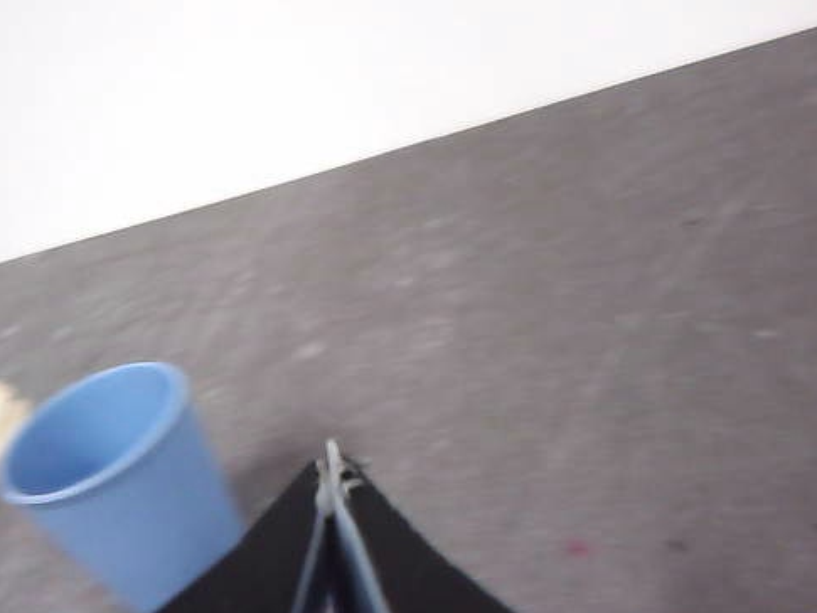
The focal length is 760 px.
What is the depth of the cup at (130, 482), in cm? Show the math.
Physical span ≈ 7.1 cm
Endpoints: (70, 554), (192, 410)
Span in the image = sqrt((192 - 70)^2 + (554 - 410)^2) = 189 px
Depth = focal length * physical span / span in the image = 760 * 7.1 / 189 = 28.6 cm
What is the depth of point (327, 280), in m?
0.574
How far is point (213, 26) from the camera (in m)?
0.706
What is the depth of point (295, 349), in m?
0.510
